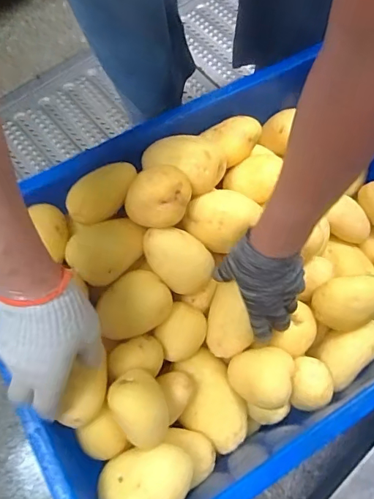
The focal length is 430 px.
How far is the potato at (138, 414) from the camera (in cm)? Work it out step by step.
Opposite edges: (121, 376), (161, 443)
Physical size ~ 7.8 cm
Size in pixels = sqrt((161 - 121)**2 + (443 - 376)**2) = 78 px
Depth = focal length * physical size / size in pixels = 430 * 7.8 / 78 = 43.0 cm
